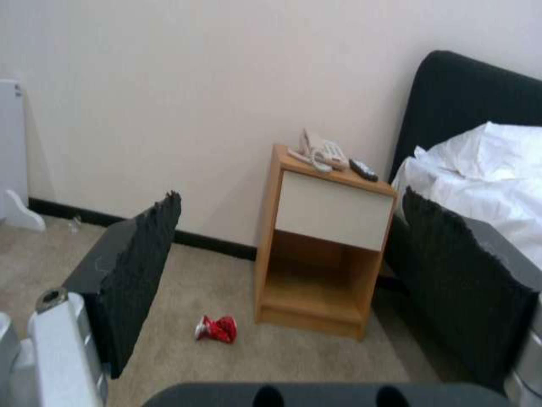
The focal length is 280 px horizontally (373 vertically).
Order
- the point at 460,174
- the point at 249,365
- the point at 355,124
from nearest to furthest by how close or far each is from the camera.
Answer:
1. the point at 249,365
2. the point at 460,174
3. the point at 355,124

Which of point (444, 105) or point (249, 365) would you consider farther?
point (444, 105)

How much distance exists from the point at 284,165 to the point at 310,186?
9.6 centimetres

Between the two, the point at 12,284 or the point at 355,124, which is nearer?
the point at 12,284

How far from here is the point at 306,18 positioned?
1052mm

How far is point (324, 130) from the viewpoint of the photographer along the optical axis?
3.816 ft

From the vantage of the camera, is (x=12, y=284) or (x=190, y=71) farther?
(x=190, y=71)

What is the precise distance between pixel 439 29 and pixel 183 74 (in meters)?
1.032

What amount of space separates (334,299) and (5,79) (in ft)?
4.709

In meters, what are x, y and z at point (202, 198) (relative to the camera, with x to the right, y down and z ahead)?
(-0.307, -0.017, 1.211)

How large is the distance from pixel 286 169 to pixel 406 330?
75.4 centimetres

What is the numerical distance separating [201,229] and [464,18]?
1.273m

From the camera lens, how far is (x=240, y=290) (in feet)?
3.614

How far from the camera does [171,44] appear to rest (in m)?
1.053

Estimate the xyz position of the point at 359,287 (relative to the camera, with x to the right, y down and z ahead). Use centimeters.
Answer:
(34.2, 24.5, 106.9)

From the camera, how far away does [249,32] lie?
3.459 ft

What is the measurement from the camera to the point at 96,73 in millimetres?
1066

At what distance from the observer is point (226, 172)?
1.186 m

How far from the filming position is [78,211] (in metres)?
1.182

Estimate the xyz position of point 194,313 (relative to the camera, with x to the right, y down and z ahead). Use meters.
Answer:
(-0.269, 0.284, 0.941)

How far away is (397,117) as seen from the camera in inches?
45.89

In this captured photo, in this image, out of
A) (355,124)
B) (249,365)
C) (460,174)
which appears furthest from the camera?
(355,124)

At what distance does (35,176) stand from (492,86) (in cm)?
189.9
